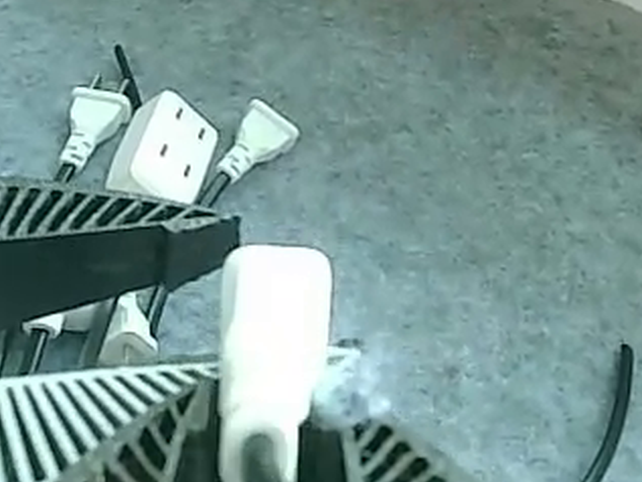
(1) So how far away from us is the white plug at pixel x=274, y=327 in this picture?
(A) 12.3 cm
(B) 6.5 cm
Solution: A
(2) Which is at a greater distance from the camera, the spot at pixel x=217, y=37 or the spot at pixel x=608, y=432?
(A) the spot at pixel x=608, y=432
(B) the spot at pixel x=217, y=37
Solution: B
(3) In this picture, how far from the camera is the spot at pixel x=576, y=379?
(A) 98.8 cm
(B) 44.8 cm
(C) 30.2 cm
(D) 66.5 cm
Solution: C
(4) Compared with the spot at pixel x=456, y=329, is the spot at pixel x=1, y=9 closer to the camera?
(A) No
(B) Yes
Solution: A
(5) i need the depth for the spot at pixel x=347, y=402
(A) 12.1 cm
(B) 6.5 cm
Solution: A
